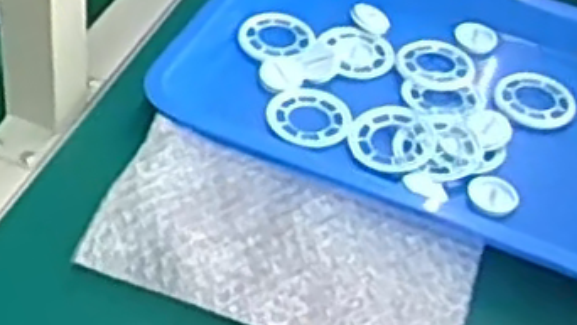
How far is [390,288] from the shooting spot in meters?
0.619

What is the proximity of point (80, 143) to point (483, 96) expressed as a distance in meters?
0.297

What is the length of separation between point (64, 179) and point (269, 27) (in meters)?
0.222

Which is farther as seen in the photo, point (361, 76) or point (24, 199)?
point (361, 76)

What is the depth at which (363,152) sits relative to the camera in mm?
721

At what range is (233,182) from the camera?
0.660 m

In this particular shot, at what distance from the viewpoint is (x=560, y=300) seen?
2.090 feet

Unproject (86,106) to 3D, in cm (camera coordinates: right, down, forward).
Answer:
(-13.6, -3.7, 70.7)

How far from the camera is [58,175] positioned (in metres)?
0.648

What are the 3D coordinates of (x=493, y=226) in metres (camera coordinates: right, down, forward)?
(0.127, 0.040, 0.679)

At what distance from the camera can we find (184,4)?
81.2 cm

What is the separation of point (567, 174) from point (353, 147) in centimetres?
14.0

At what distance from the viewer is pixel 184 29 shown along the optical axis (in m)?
0.764

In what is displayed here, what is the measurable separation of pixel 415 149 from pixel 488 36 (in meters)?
0.150

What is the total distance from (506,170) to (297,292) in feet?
0.637

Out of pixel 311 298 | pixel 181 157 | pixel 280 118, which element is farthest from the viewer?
pixel 280 118

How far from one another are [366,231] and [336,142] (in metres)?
0.092

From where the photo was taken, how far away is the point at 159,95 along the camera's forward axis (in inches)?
27.66

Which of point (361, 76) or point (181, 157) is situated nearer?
point (181, 157)

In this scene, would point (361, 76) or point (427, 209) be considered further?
point (361, 76)

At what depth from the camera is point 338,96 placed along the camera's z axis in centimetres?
75.5

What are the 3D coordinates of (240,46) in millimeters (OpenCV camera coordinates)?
(-35, -86, 780)

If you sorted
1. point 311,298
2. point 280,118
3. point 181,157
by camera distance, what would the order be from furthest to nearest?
point 280,118 → point 181,157 → point 311,298
